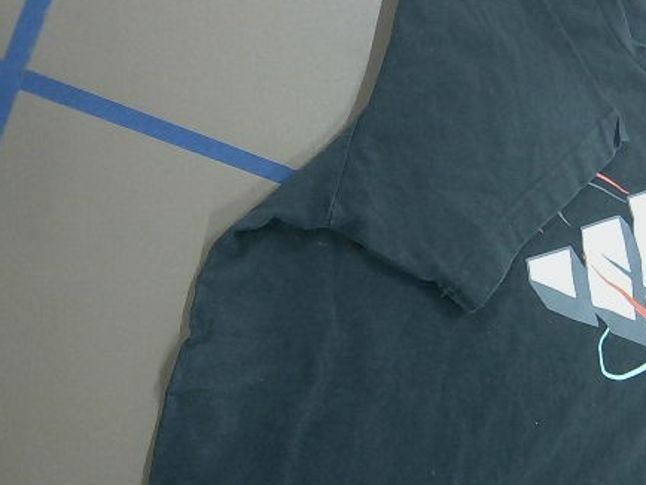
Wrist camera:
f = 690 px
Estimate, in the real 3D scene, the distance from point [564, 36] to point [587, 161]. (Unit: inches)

3.4 inches.

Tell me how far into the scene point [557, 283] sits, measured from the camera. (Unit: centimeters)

42.4 centimeters.

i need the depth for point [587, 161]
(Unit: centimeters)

44.8 centimeters.

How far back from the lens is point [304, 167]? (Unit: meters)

0.368 meters.

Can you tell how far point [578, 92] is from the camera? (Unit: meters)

0.455 meters.

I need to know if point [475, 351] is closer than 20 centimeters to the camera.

No.

